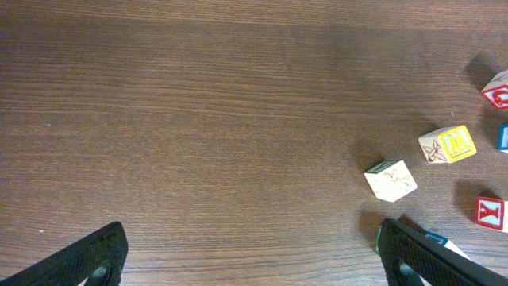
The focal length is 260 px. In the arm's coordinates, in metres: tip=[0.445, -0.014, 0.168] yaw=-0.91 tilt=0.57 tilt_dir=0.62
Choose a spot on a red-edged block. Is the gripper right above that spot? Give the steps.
Red-edged block: at (489, 206)
Spot straight below the gripper: (249, 194)
Gap right in the image ≈ 0.247 m
Gap up in the image ≈ -0.011 m
Image right, in the arm's axes = (cos(yaw), sin(yaw)) = (cos(-0.91), sin(-0.91)) = (0.614, -0.790)
Image up, in the arm's axes = (-sin(yaw), cos(yaw)) = (0.790, 0.614)
Move = gap right × image right + gap up × image up = 0.247 × (0.614, -0.790) + (-0.011) × (0.790, 0.614) = (0.143, -0.202) m
Goal = tip + move = (0.445, -0.014) + (0.143, -0.202) = (0.588, -0.216) m
Distance to move = √(0.143² + (-0.202)²) = 0.247 m
Lined up (within 0.02 m)? 0.247 ≥ 0.02, so no
